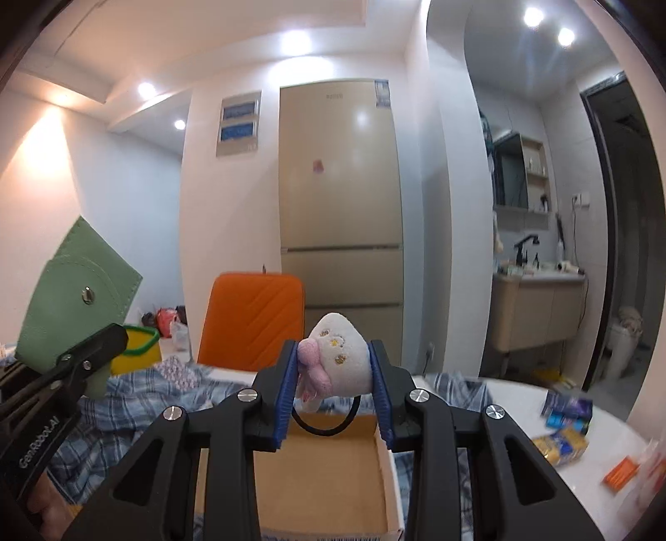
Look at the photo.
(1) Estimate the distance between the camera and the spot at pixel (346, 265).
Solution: 1.061m
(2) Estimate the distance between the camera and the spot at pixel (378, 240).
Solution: 1.037m
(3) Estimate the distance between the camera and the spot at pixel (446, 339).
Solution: 1.165m
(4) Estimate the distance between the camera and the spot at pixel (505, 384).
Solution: 0.374m
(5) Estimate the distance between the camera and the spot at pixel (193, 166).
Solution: 1.540m
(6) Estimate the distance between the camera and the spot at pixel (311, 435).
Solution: 0.303m
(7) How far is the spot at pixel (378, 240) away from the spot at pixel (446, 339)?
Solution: 0.608m
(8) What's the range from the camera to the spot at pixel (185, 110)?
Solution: 1.757m
